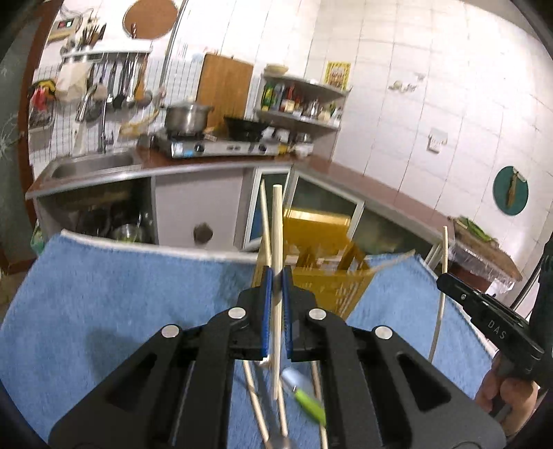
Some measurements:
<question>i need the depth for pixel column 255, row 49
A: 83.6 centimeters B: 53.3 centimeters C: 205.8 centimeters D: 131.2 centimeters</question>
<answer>D</answer>
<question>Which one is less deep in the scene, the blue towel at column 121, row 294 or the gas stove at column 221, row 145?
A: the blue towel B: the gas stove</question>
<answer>A</answer>
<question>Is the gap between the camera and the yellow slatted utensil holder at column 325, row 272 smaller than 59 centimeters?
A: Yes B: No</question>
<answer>A</answer>
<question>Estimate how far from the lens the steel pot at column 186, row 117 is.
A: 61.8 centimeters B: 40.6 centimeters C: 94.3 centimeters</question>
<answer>C</answer>
